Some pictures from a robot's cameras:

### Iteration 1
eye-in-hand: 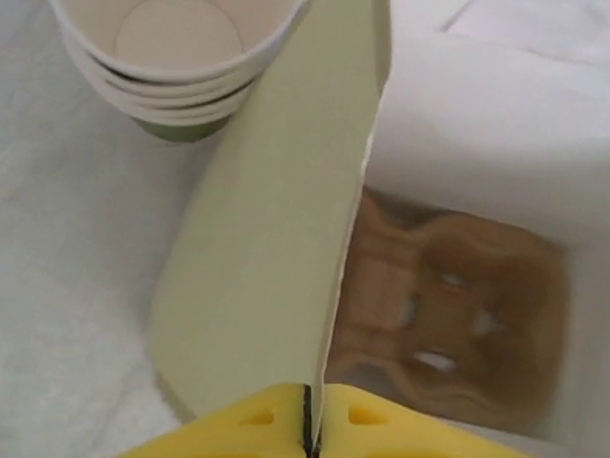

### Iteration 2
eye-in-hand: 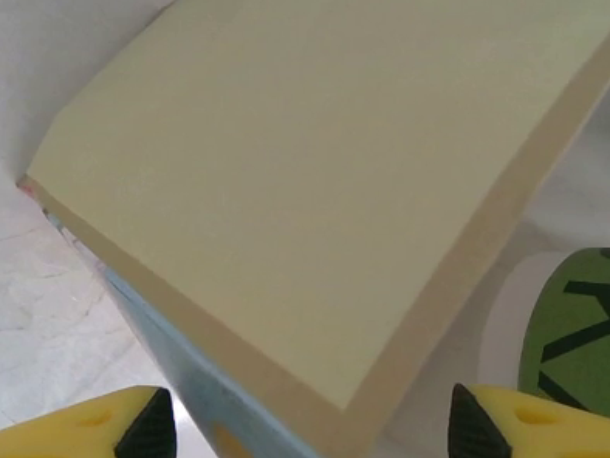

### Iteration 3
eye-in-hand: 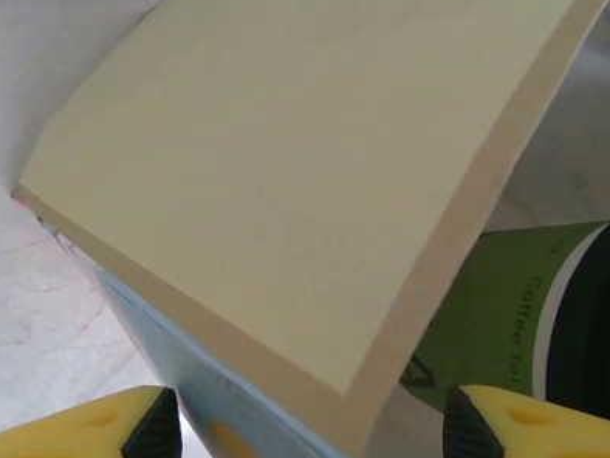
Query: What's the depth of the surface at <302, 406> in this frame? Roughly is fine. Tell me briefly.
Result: 3 in or so.
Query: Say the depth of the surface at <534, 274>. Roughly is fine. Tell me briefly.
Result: Somewhere near 7 in.
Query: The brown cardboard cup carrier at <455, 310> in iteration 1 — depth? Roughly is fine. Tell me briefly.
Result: The brown cardboard cup carrier at <455, 310> in iteration 1 sits about 13 in away.
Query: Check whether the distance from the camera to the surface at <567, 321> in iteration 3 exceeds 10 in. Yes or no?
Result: No
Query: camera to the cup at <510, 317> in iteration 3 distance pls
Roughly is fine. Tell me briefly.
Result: It's about 6 in away.
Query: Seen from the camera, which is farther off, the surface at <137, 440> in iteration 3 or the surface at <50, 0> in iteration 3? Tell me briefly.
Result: The surface at <50, 0> in iteration 3 lies farther out.
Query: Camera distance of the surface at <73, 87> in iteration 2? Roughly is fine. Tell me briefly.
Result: Looks like 11 in.
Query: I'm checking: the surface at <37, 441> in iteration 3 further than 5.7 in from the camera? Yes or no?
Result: No
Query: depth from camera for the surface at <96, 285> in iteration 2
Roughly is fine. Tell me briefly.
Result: The camera is 12 in from the surface at <96, 285> in iteration 2.
